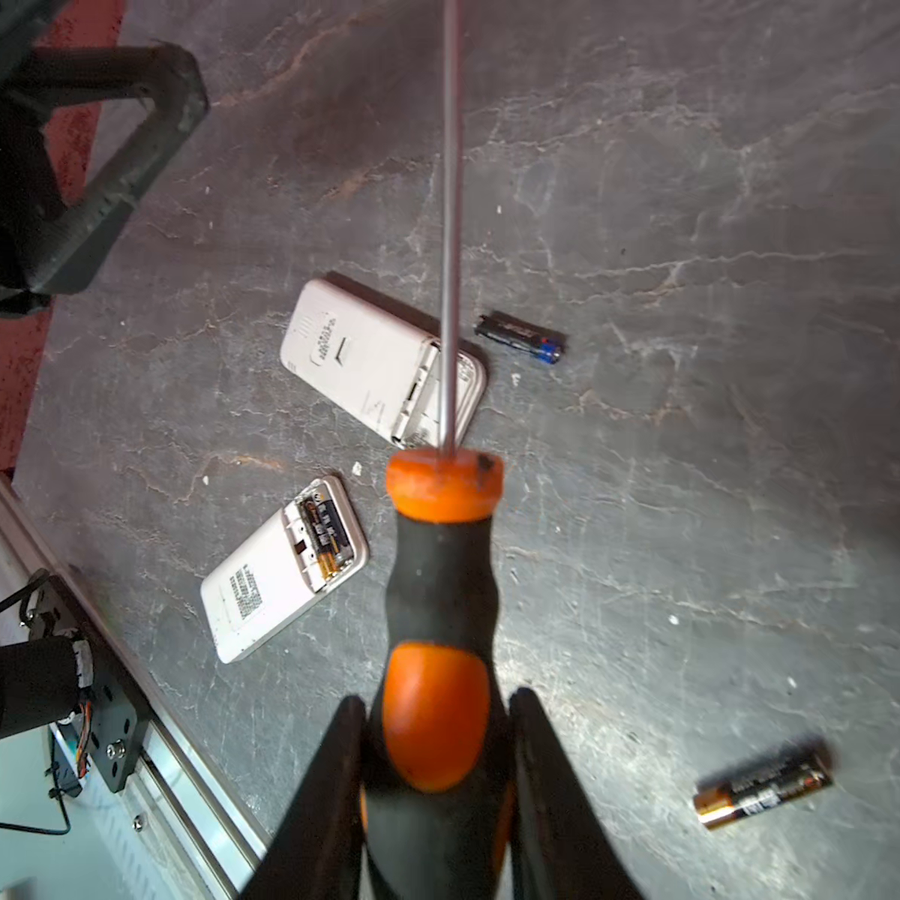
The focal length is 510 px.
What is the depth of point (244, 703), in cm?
32.0
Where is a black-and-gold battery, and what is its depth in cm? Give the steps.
Location: (776, 782)
Edges: (696, 813), (825, 763)
Size in the image = √((825 - 696)² + (813 - 763)²) = 138 px
Actual size ≈ 4.4 cm
Distance from the camera = focal length · actual size / size in the image = 510 · 4.4 / 138 = 16.3 cm
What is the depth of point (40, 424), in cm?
53.6
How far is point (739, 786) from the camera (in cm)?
17.0
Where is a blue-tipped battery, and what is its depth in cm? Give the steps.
Location: (511, 332)
Edges: (480, 319), (562, 353)
Size in the image = √((562 - 480)² + (353 - 319)²) = 89 px
Actual size ≈ 4.1 cm
Distance from the camera = focal length · actual size / size in the image = 510 · 4.1 / 89 = 23.5 cm
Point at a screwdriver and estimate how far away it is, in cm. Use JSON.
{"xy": [436, 770], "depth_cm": 6.6}
